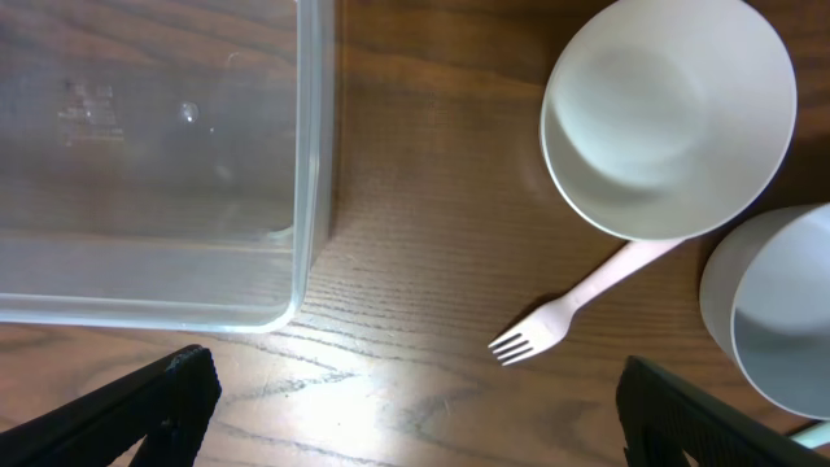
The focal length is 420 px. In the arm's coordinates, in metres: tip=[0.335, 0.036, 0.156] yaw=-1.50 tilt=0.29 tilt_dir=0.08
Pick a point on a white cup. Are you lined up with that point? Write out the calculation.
White cup: at (765, 283)
Where the gripper would land: (413, 251)
Gap right in the picture ≈ 0.219 m
Gap up in the picture ≈ -0.019 m
Picture right, in the arm's axes = (cos(yaw), sin(yaw)) = (cos(-1.50), sin(-1.50)) = (0.071, -0.997)
Picture up, in the arm's axes = (-sin(yaw), cos(yaw)) = (0.997, 0.071)
Move = gap right × picture right + gap up × picture up = 0.219 × (0.071, -0.997) + (-0.019) × (0.997, 0.071) = (-0.003, -0.220) m
New position = tip + move = (0.335, 0.036) + (-0.003, -0.220) = (0.332, -0.184) m
Distance to move = √((-0.003)² + (-0.220)²) = 0.220 m
Lined up (within 0.02 m)? 0.220 ≥ 0.02, so no
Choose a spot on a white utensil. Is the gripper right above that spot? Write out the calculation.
White utensil: at (540, 330)
Where the gripper would land: (413, 251)
Gap right in the picture ≈ 0.079 m
Gap up in the picture ≈ -0.048 m
Picture right, in the arm's axes = (cos(yaw), sin(yaw)) = (cos(-1.50), sin(-1.50)) = (0.071, -0.997)
Picture up, in the arm's axes = (-sin(yaw), cos(yaw)) = (0.997, 0.071)
Move = gap right × picture right + gap up × picture up = 0.079 × (0.071, -0.997) + (-0.048) × (0.997, 0.071) = (-0.042, -0.082) m
New position = tip + move = (0.335, 0.036) + (-0.042, -0.082) = (0.293, -0.046) m
Distance to move = √((-0.042)² + (-0.082)²) = 0.092 m
Lined up (within 0.02 m)? 0.092 ≥ 0.02, so no
